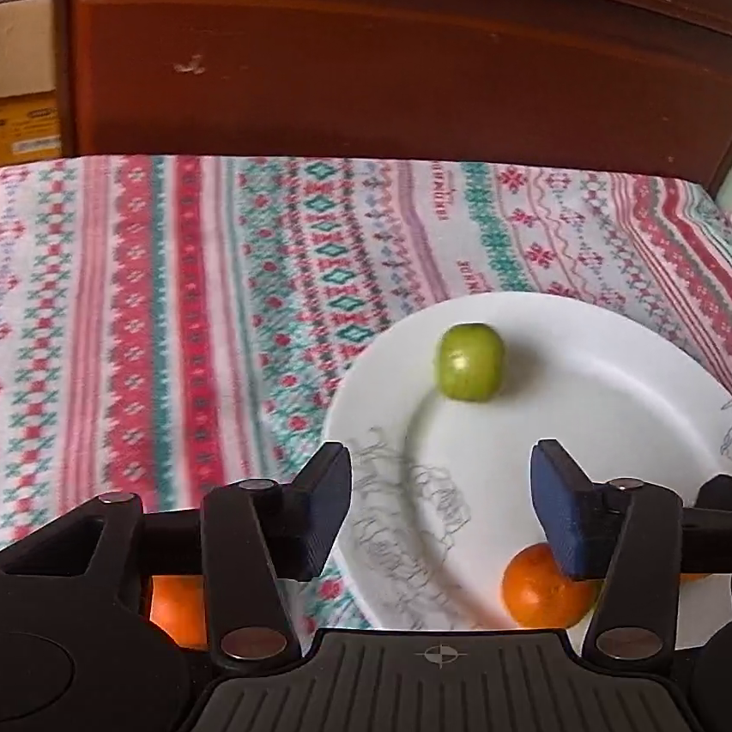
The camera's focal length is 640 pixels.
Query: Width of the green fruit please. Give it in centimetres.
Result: 2.8 centimetres
